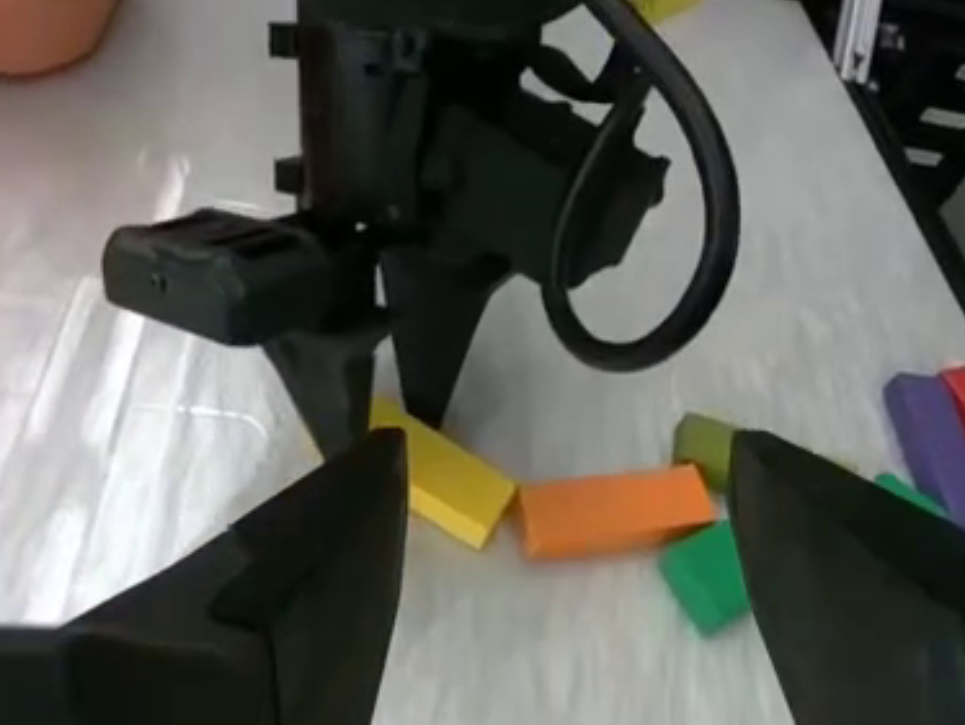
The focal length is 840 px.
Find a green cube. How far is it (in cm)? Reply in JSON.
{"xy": [705, 434], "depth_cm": 33.2}
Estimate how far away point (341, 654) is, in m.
0.078
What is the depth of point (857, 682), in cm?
7.5
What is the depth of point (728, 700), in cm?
28.0
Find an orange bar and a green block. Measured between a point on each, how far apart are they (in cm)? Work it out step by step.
Orange bar: at (597, 514), depth ≈ 29.8 cm
Green block: at (700, 566), depth ≈ 29.5 cm
Offset across the image ≈ 4.0 cm
Depth offset = 29.8 - 29.5 = 0.3 cm
Straight-line distance = √(offset across the image² + depth offset²) = √(4.0² + 0.3²) = 4.0 cm
